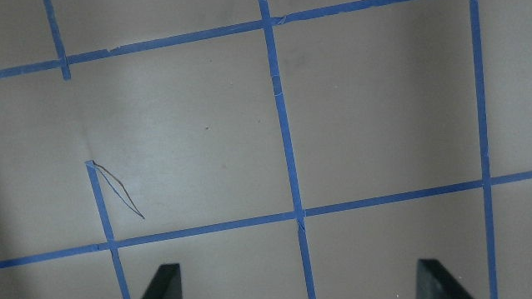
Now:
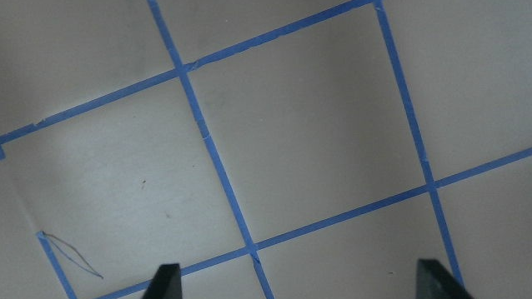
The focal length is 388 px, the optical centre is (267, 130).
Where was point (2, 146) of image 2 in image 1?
[70, 66]
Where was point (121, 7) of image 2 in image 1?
out of view
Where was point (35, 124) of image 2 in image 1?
[109, 50]
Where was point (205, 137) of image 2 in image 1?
[276, 94]
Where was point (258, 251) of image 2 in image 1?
[304, 218]
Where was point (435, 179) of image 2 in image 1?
[492, 176]
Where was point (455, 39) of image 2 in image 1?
out of view
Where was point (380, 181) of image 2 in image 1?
[438, 168]
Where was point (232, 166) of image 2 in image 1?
[297, 127]
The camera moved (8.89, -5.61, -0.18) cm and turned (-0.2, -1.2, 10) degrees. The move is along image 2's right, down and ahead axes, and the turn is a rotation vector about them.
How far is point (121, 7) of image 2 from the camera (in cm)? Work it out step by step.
In image 1: out of view, so can't triangulate
Depth ≈ 44.2 cm
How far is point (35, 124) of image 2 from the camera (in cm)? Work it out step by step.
In image 1: (109, 50)
Lens distortion: small
Corrected for the turn = (109, 50) rotated by (0.2, 1.2, -10) degrees = (107, 77)
Shift in x = 107 − 35 = 72 px
Pixels from centre = 107 − 267 = -160 px
Depth = (focal length × move right − pixels from centre × move ahead) / shift = (388 × 8.89 − (-160) × (-0.18)) / 72 = (3449.32 − 28.8) / 72 = 3420.52 / 72 = 47.5 cm
